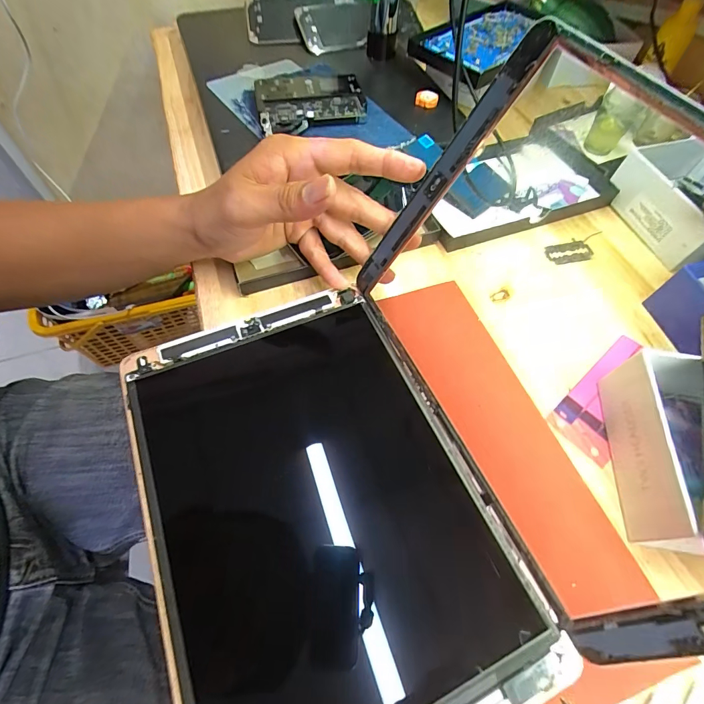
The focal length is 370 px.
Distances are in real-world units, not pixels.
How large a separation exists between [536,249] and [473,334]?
0.116 metres

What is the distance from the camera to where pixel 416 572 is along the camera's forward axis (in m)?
0.780

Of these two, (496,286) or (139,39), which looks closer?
(496,286)

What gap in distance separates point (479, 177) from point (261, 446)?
994 millimetres

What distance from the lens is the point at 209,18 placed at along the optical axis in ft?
1.453

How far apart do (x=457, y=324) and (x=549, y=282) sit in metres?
0.098

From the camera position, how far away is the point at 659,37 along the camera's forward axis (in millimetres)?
382

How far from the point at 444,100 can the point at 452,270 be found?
0.205 meters

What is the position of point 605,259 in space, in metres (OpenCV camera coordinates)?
(0.211, -0.077, 0.313)

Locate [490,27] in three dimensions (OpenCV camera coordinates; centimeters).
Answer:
(14.4, -33.7, 38.9)

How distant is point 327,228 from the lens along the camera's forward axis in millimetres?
260

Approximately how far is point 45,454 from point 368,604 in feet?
1.092

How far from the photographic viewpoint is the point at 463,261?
1.024 ft

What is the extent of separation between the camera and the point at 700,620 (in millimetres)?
140

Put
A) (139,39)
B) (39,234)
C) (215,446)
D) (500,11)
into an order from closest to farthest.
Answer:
(39,234), (500,11), (139,39), (215,446)

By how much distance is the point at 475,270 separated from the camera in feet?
1.004

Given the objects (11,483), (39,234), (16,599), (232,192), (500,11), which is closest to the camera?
(232,192)

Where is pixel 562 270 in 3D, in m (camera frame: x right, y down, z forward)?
(0.172, -0.067, 0.307)

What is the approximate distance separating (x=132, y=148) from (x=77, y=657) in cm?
73.8

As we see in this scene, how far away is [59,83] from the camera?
0.551 meters

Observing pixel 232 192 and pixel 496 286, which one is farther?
pixel 496 286

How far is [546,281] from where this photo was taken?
302 mm

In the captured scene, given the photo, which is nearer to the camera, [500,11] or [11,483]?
[11,483]
